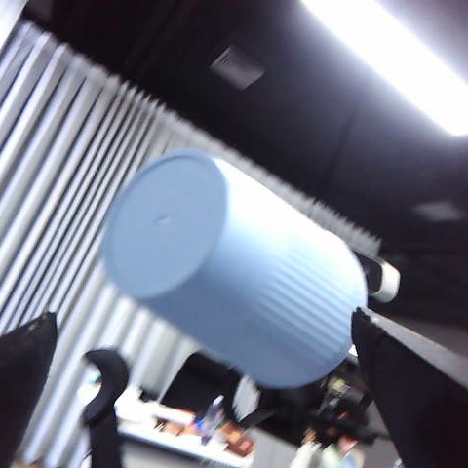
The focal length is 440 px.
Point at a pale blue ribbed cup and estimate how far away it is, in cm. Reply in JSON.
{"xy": [218, 272], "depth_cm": 13.8}
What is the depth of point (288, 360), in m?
0.149
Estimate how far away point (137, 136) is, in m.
3.045
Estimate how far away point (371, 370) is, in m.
0.120
